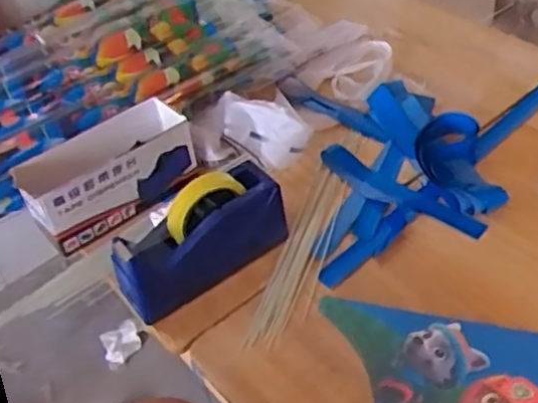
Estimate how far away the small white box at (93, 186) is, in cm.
88.8
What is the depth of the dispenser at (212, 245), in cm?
79.5
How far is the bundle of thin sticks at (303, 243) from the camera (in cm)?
88.0
